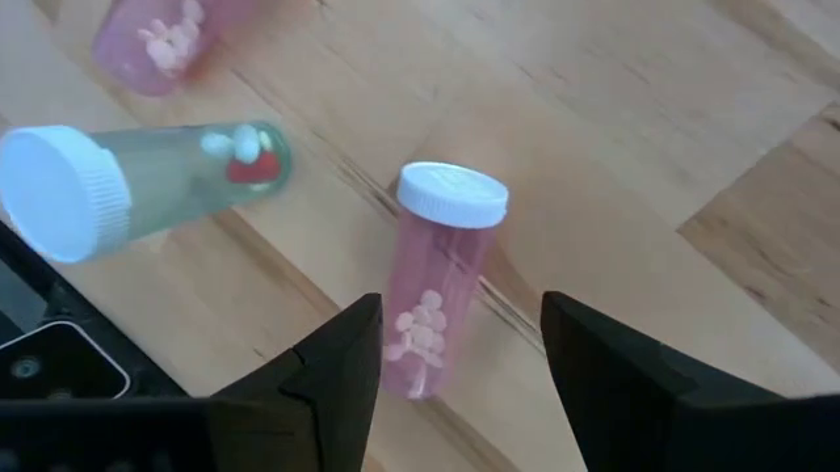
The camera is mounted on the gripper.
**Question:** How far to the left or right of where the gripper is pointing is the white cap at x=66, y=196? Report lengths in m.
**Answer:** Left: 0.077 m

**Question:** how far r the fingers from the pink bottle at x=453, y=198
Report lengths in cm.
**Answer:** 3.2 cm

